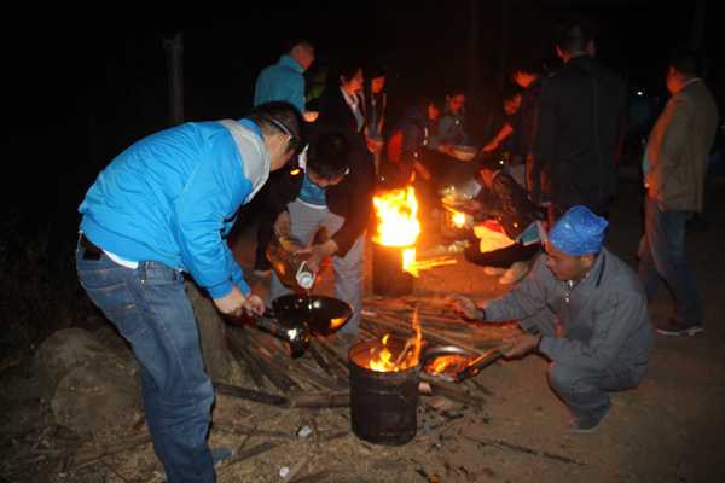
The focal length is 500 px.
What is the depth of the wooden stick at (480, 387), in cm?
451.2
